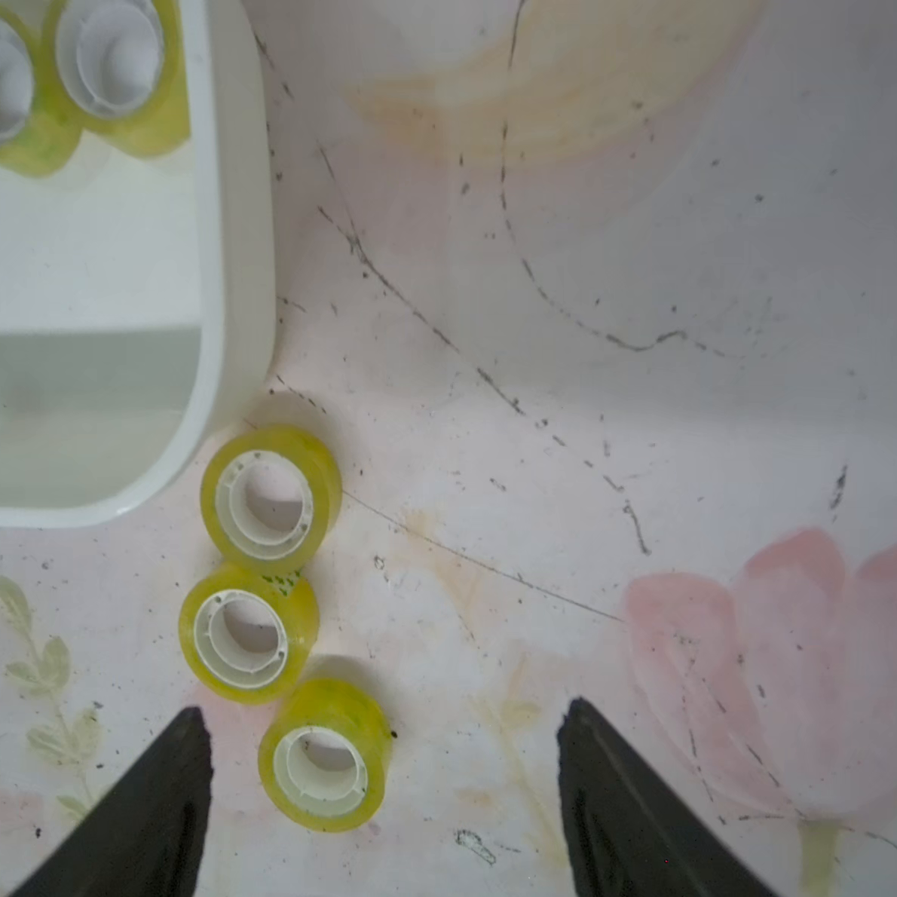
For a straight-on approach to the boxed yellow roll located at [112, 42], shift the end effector 3.4 in left and 4.8 in up.
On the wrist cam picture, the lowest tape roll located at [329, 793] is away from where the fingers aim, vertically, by 4.3 in down.
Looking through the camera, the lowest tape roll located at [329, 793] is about 7.6 in away.
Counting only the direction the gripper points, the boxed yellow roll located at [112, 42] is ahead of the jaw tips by 5.2 in.
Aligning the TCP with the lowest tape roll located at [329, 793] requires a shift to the left.
